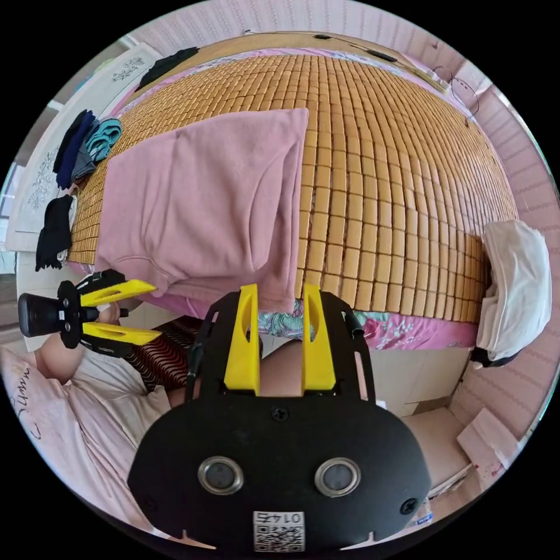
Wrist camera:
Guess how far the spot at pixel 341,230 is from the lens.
Close to 24.3 cm.
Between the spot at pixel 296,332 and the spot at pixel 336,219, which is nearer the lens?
The spot at pixel 336,219, I think.
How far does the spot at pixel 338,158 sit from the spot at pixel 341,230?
The distance is about 14.3 cm.
